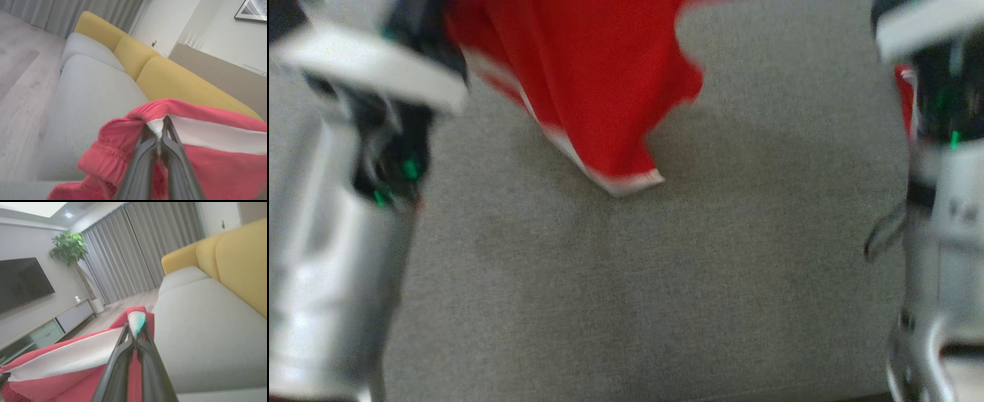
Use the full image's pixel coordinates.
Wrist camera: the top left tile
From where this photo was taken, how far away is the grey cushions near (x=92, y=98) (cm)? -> 72
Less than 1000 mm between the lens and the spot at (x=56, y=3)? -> no
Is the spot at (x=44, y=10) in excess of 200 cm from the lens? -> yes
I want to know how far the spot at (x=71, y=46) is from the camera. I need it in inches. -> 61
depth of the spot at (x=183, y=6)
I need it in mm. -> 1860
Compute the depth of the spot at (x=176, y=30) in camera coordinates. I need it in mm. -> 1811
